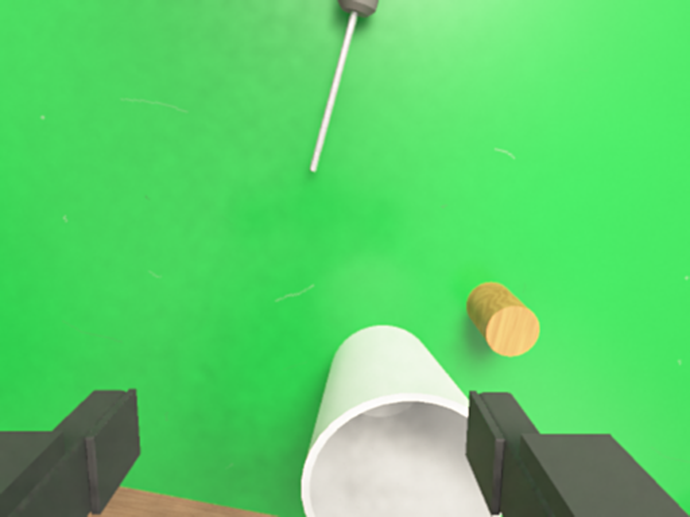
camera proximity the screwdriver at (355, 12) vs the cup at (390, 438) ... the screwdriver
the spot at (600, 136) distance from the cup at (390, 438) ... 8 in
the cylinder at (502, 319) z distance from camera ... 10 in
